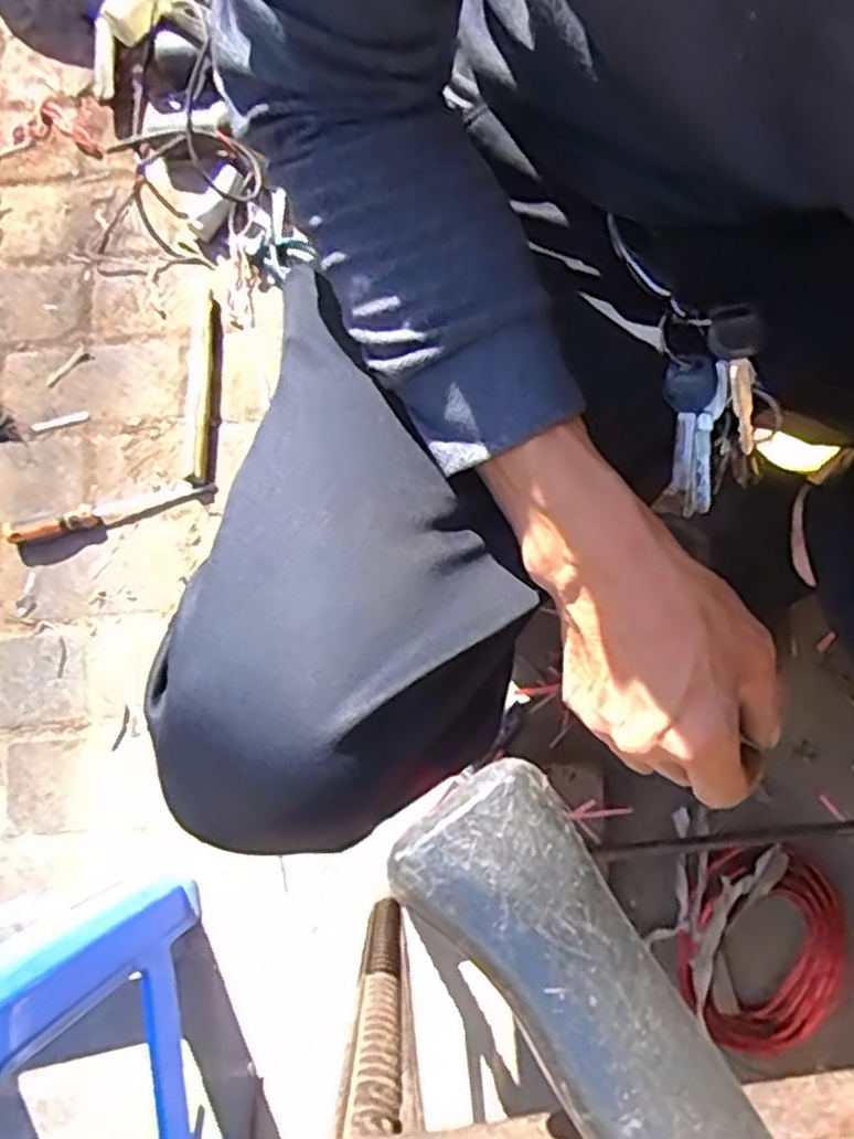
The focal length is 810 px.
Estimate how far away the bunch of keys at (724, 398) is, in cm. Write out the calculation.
Edges: (712, 309), (710, 510)
True span ≈ 10.1 cm
Span in the image = √((712 − 710)² + (510 − 309)²) = 201 px
Depth = focal length × true span ÷ span in the image = 810 × 10.1 ÷ 201 = 40.7 cm
